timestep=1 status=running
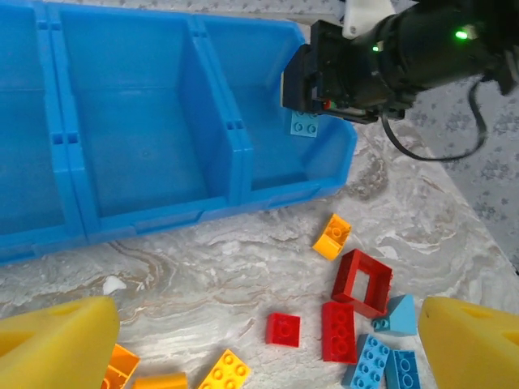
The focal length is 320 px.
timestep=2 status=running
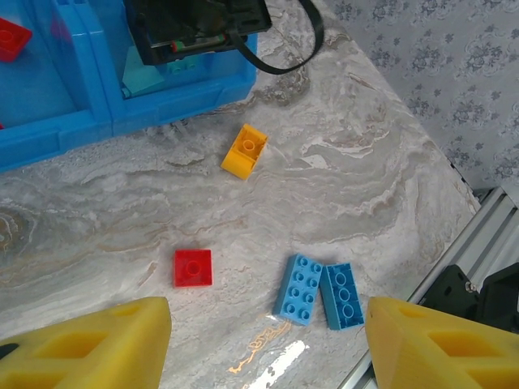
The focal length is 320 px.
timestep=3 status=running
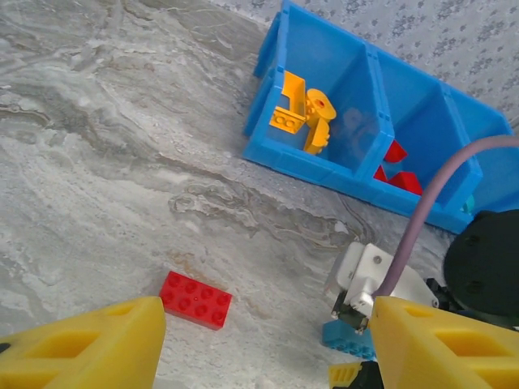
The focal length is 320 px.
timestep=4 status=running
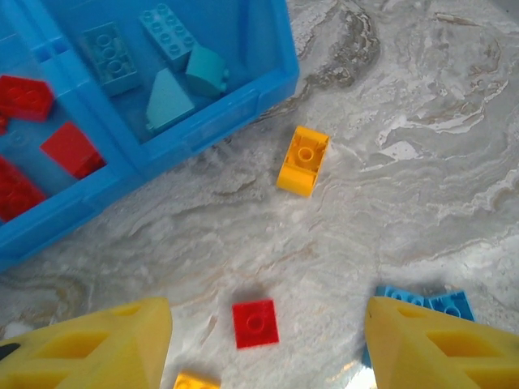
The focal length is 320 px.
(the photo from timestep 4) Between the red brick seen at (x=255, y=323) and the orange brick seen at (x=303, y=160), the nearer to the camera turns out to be the red brick.
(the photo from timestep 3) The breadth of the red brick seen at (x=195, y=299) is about 1.3 inches.
